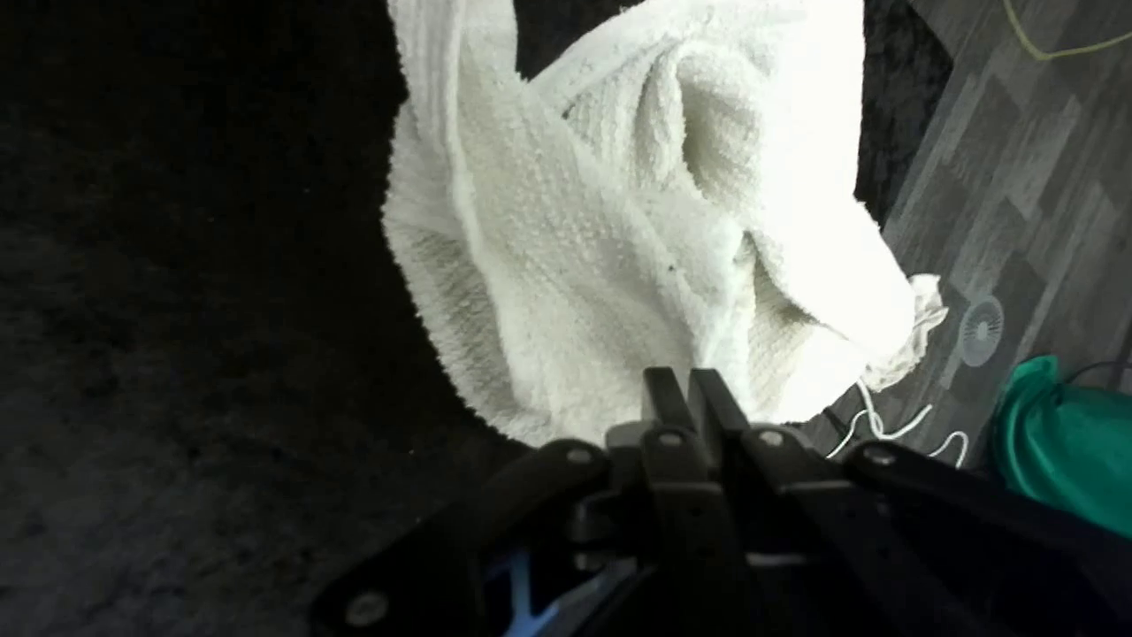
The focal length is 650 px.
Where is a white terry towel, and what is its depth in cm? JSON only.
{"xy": [631, 228], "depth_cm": 19.1}
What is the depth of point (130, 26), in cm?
17.8
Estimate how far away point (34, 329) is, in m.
0.18
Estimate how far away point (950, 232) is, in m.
1.64
